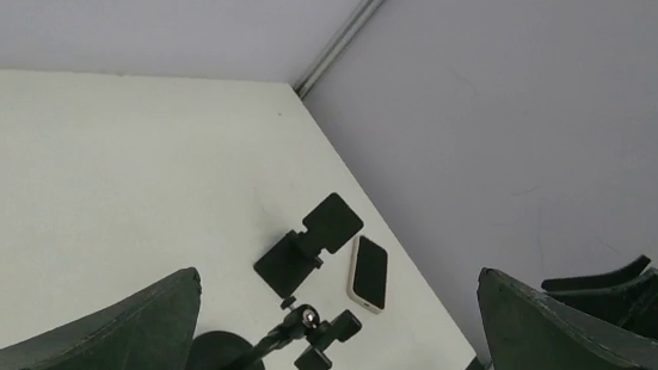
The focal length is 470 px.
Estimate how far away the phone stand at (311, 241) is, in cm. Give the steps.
Actual size ~ 16.0 cm
Edges: (268, 283), (349, 207)
Size in pixels = sqrt((349 - 268)**2 + (283 - 207)**2) = 111 px
Distance from the camera = focal length * actual size / size in pixels = 470 * 16.0 / 111 = 67.7 cm
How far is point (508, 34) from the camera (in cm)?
82.4
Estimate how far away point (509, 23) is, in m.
0.819
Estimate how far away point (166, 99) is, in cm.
75.5
